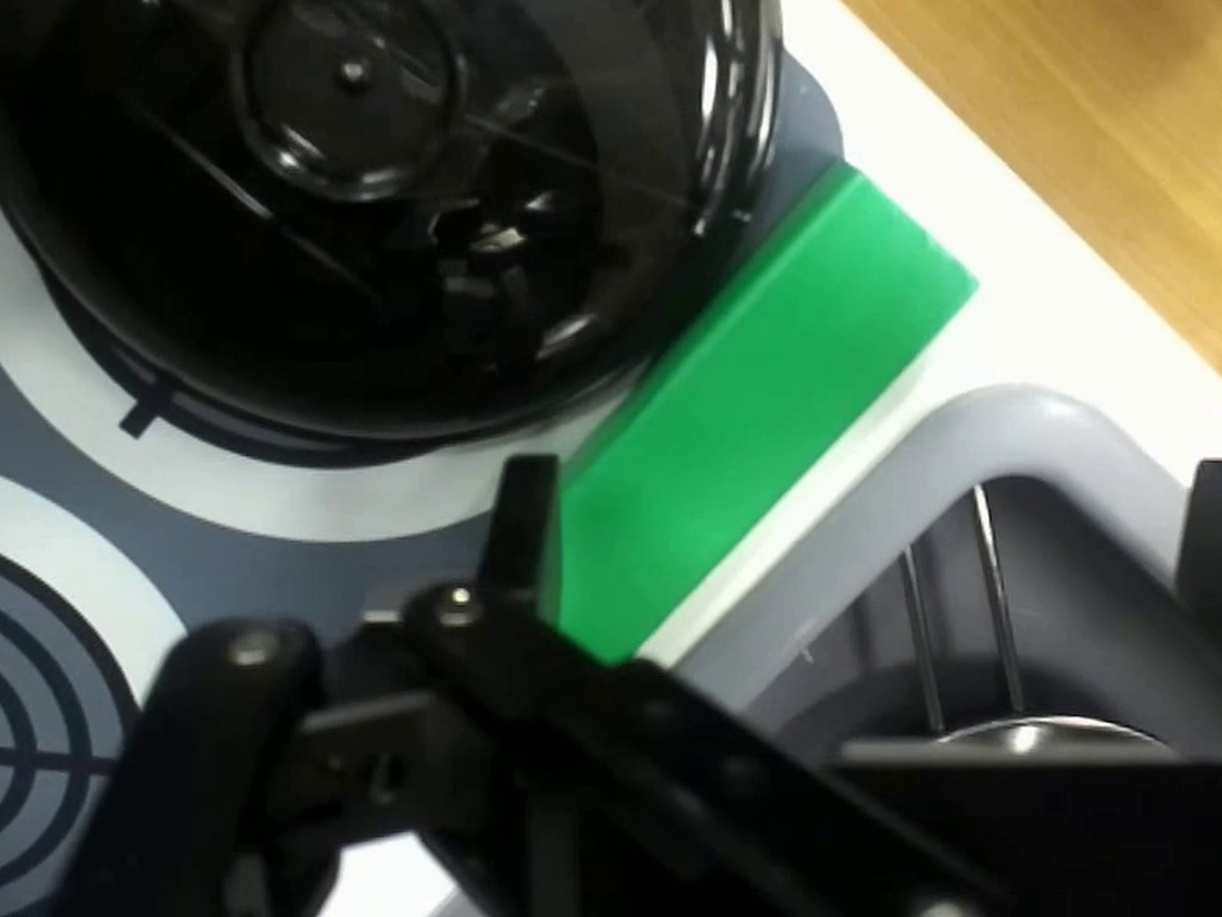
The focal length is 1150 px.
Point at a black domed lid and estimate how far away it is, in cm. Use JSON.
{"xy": [354, 304], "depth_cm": 17.9}
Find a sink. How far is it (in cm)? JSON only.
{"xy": [1026, 424], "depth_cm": 20.2}
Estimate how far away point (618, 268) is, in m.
0.182
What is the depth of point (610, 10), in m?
0.169
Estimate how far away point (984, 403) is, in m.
0.201
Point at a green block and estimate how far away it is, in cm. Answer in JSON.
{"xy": [743, 417], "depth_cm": 18.4}
